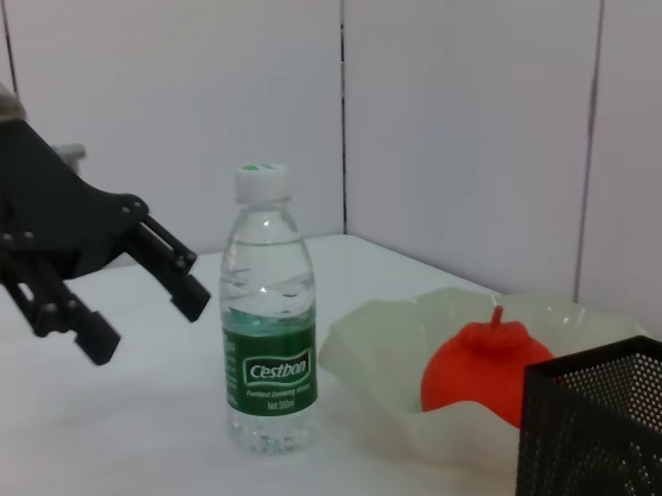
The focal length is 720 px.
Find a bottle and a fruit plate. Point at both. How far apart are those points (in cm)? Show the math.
Bottle: pixel (266, 272), depth ≈ 42.5 cm
Fruit plate: pixel (378, 350), depth ≈ 53.1 cm
Offset in the image plane ≈ 9.6 cm
Depth offset = 53.1 - 42.5 = 10.6 cm
Straight-line distance = √(offset in the image plane² + depth offset²) = √(9.6² + 10.6²) = 14.3 cm
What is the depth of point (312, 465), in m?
0.44
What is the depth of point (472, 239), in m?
0.79
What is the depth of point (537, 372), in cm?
30.1
